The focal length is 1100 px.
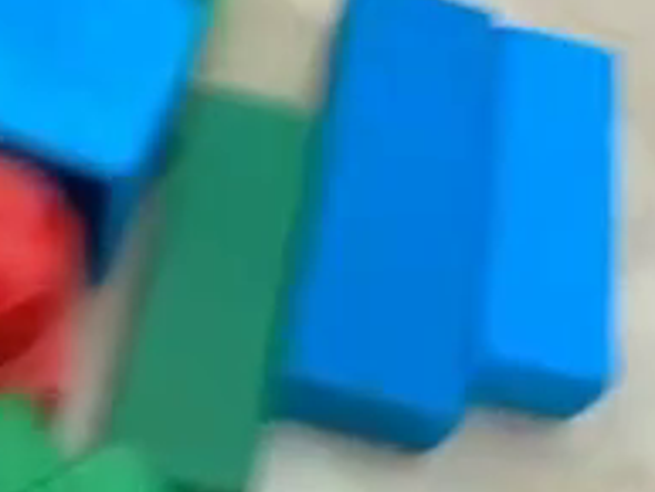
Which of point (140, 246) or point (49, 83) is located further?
point (140, 246)

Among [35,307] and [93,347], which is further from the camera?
[93,347]

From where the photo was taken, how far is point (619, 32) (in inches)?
9.90

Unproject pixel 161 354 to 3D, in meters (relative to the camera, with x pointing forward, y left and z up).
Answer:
(0.164, 0.025, -0.016)

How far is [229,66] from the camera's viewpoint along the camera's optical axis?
21.8 centimetres

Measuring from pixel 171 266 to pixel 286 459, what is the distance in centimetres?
3.6

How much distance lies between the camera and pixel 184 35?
7.03 inches

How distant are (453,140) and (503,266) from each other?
0.086 feet

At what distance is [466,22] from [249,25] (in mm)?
42

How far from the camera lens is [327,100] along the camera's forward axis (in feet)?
0.67

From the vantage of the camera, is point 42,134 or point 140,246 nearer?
point 42,134

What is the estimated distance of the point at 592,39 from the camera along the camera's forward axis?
9.76 inches

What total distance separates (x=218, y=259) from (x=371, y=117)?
0.04 m

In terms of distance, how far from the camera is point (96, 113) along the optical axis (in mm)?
165

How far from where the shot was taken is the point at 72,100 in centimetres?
16.5

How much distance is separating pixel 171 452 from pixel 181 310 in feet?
0.08

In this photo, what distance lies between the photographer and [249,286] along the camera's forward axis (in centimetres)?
17.5

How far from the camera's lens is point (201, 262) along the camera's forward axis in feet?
0.57

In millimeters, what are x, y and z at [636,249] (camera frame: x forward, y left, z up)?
(219, -59, -1)

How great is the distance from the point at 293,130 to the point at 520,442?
0.217 feet

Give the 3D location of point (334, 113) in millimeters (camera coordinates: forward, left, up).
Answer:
(199, -1, 23)
